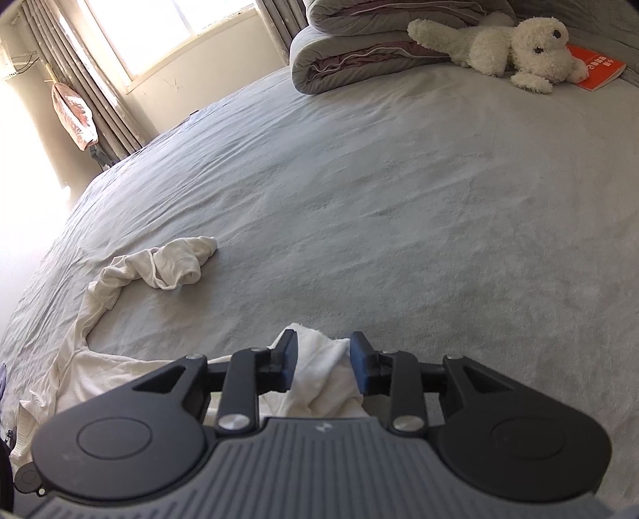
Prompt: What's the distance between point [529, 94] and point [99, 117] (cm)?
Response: 276.5

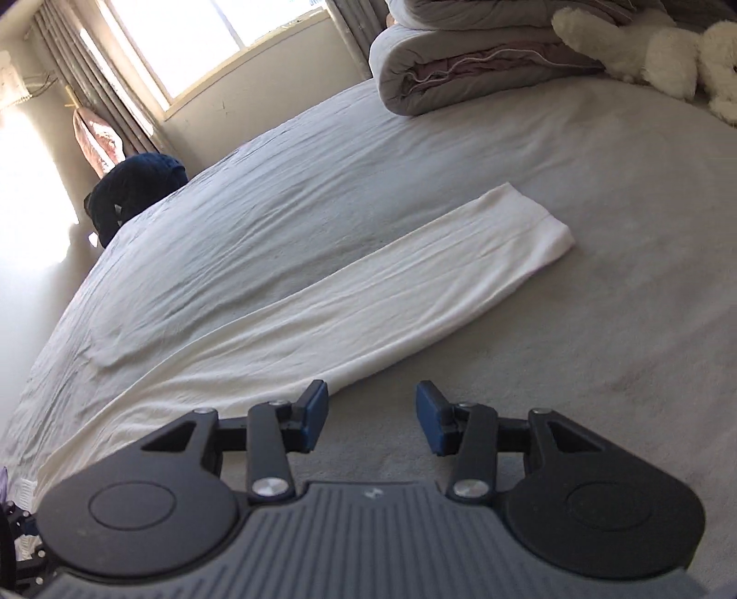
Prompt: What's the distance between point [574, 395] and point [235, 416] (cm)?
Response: 19.7

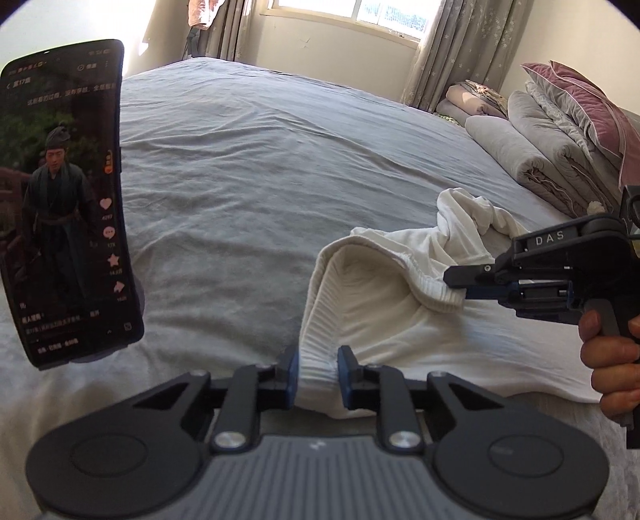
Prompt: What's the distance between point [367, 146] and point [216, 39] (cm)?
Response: 215.7

